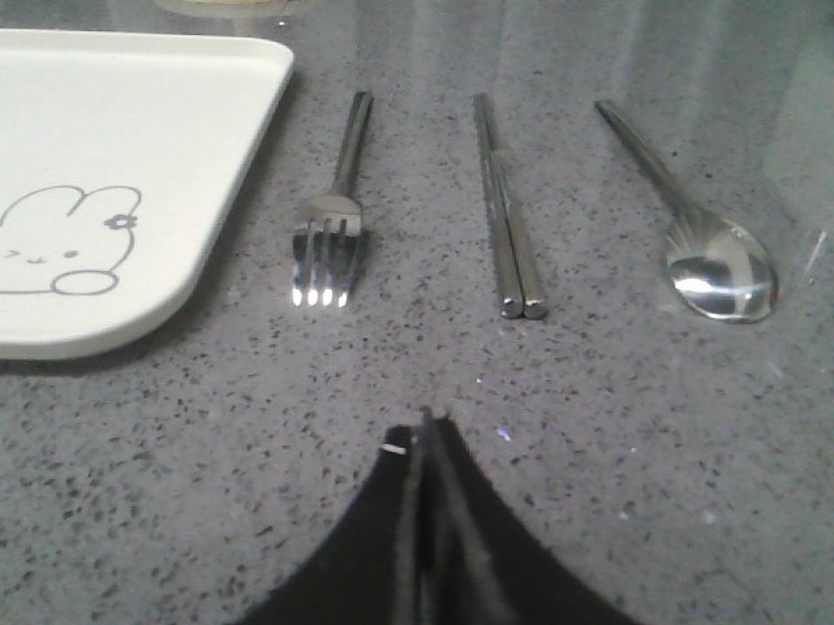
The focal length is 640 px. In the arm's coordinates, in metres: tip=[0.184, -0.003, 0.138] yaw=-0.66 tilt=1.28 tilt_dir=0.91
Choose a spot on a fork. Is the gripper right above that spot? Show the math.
Fork: pixel (332, 215)
Spot straight below the gripper: (432, 577)
Gap right in the picture: about -0.031 m
Gap up in the picture: about 0.124 m
Picture right, in the arm's axes = (cos(yaw), sin(yaw)) = (cos(-0.66), sin(-0.66)) = (0.790, -0.613)
Picture up, in the arm's axes = (-sin(yaw), cos(yaw)) = (0.613, 0.790)
Move = gap right * picture right + gap up * picture up = -0.031 * (0.790, -0.613) + 0.124 * (0.613, 0.790) = (0.052, 0.117) m
Target = tip + move = (0.184, -0.003) + (0.052, 0.117) = (0.236, 0.114) m
Length of the move = sqrt(0.052^2 + 0.117^2) = 0.128 m
Lined up (within 0.02 m)? 0.128 >= 0.02, so no
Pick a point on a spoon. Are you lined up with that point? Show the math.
Spoon: pixel (691, 222)
Spot straight below the gripper: (432, 577)
Gap right in the picture: about 0.107 m
Gap up in the picture: about 0.148 m
Picture right, in the arm's axes = (cos(yaw), sin(yaw)) = (cos(-0.66), sin(-0.66)) = (0.790, -0.613)
Picture up, in the arm's axes = (-sin(yaw), cos(yaw)) = (0.613, 0.790)
Move = gap right * picture right + gap up * picture up = 0.107 * (0.790, -0.613) + 0.148 * (0.613, 0.790) = (0.175, 0.051) m
Target = tip + move = (0.184, -0.003) + (0.175, 0.051) = (0.359, 0.048) m
Length of the move = sqrt(0.175^2 + 0.051^2) = 0.182 m
Lined up (within 0.02 m)? 0.182 >= 0.02, so no
